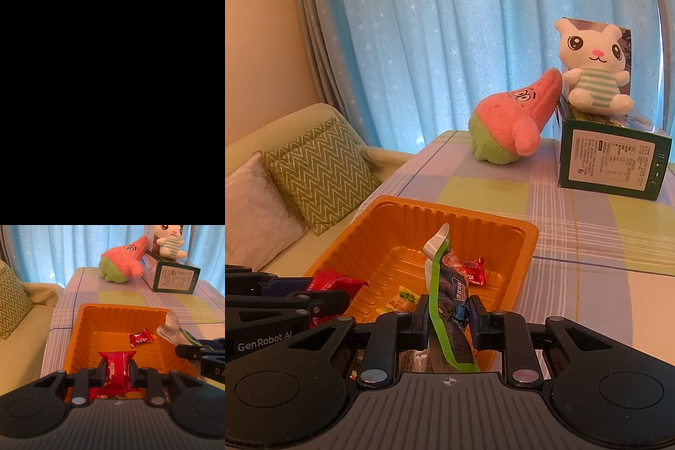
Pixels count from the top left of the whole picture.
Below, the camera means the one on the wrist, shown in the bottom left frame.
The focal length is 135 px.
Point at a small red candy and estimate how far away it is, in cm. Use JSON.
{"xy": [141, 338], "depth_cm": 30.5}
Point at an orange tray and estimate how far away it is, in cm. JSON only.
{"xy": [79, 331], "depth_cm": 23.8}
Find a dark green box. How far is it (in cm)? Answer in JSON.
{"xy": [174, 279], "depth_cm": 45.9}
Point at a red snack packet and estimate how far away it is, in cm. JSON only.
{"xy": [117, 369], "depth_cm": 13.9}
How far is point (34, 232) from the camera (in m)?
0.663
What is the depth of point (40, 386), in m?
0.071
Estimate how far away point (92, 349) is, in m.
0.287
